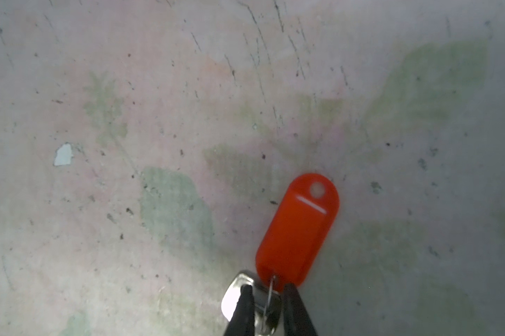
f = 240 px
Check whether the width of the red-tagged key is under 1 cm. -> Nope
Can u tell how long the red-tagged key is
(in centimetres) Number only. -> 4.4
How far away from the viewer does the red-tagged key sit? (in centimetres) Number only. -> 9.5
